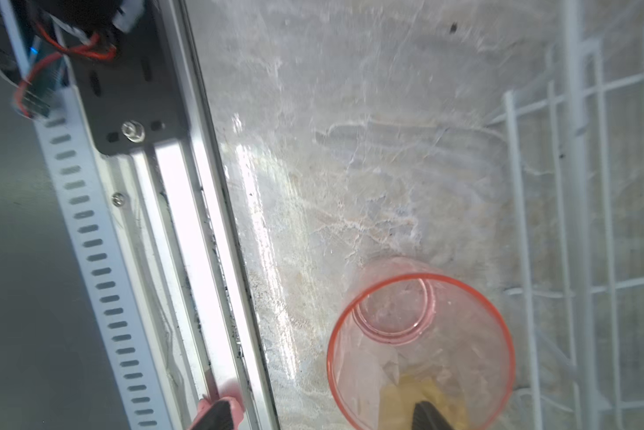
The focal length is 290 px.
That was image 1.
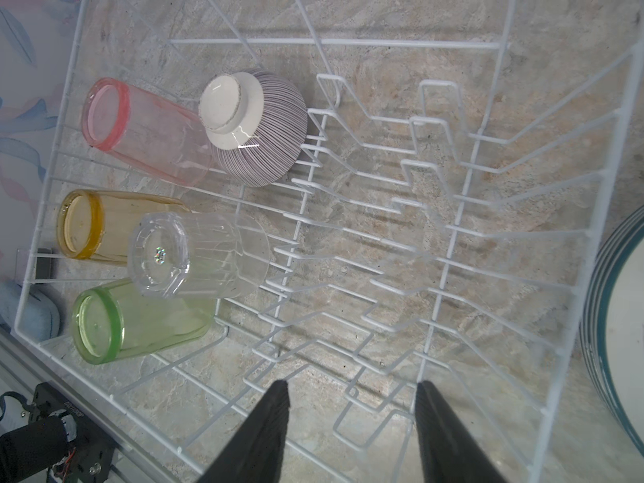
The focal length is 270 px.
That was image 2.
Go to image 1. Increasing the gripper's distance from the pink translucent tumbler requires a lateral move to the left.
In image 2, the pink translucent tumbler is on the left.
